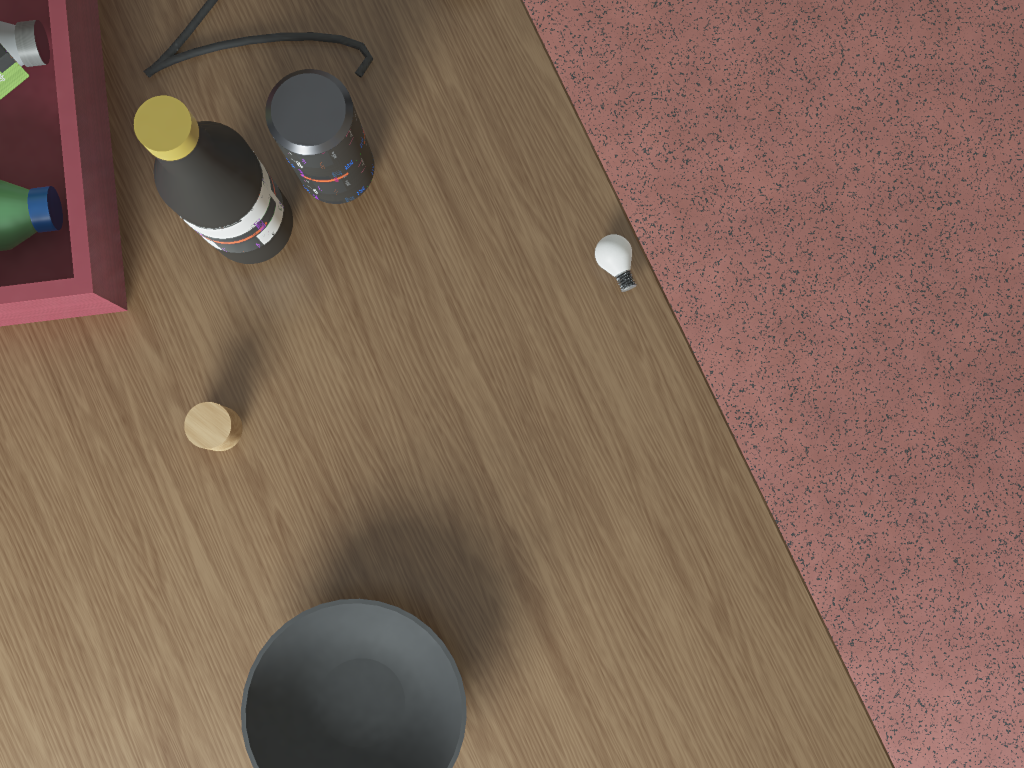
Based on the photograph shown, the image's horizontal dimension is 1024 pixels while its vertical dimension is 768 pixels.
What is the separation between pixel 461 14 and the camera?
3.005 ft

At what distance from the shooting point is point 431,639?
0.833 meters

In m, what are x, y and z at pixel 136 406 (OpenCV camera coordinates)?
(-0.259, 0.016, 0.888)

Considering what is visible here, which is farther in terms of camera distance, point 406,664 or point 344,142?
point 406,664

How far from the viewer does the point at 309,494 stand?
883mm

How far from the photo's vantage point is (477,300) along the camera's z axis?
2.940 ft

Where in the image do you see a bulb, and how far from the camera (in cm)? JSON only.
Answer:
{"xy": [616, 259], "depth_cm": 87.5}

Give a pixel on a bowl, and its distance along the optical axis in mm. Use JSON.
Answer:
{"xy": [354, 692], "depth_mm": 866}

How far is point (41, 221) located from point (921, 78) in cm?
112.1

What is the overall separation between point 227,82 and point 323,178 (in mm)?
140

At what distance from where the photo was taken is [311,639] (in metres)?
0.855

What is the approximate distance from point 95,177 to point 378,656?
1.219 ft

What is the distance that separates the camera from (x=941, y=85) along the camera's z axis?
5.184 ft

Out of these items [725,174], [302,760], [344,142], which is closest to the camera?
[344,142]

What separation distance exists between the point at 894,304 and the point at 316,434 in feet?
2.965

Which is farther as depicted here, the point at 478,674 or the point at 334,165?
the point at 478,674

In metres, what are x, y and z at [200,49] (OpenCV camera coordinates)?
(-0.219, -0.235, 0.907)

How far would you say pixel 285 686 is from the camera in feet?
2.805

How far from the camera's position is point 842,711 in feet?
2.855
